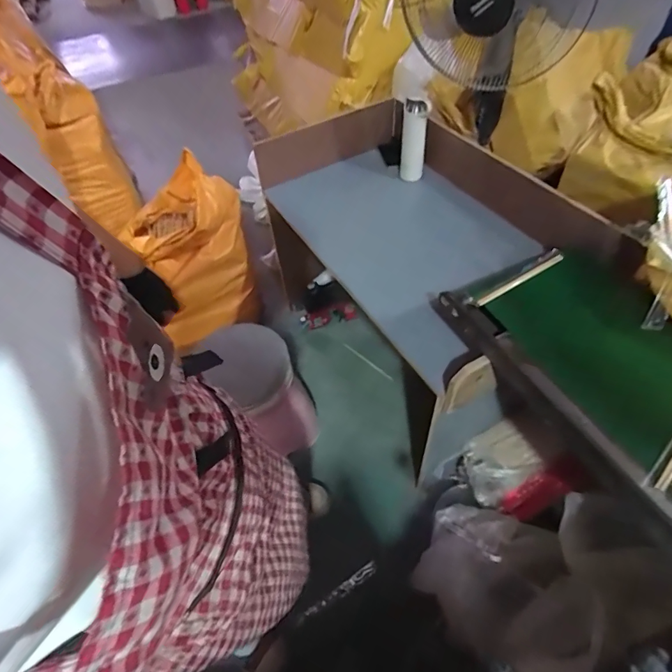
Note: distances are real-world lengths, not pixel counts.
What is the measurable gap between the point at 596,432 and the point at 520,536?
0.427m

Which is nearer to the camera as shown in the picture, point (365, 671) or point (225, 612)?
point (225, 612)

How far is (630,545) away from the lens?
0.771 meters

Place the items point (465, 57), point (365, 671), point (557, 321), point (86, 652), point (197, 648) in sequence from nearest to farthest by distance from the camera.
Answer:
point (86, 652) → point (197, 648) → point (557, 321) → point (465, 57) → point (365, 671)

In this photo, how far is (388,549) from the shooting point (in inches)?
47.09

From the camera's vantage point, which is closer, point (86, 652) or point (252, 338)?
point (86, 652)

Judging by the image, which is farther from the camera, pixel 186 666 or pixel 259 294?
pixel 259 294

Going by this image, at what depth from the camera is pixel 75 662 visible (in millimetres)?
186

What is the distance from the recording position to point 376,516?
1.256 meters

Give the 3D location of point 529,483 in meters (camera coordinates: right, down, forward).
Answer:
(0.473, 0.361, 1.050)

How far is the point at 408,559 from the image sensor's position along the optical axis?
3.825ft

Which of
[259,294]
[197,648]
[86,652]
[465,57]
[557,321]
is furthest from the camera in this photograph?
[259,294]

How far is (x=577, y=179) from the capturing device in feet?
3.700

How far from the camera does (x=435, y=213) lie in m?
1.228

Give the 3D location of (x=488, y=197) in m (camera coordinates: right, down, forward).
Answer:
(0.433, -0.391, 1.216)

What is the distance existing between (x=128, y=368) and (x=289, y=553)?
567 millimetres

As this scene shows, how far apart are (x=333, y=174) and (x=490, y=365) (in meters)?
0.865

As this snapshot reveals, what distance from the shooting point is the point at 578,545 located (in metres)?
0.811

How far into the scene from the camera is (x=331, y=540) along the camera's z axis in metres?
1.245

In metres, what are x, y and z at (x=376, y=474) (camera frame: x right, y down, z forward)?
(0.123, 0.421, 1.308)

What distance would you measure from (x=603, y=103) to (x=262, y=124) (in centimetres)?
174.4

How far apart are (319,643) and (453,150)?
1.462 metres

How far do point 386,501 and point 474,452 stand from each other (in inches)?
12.66
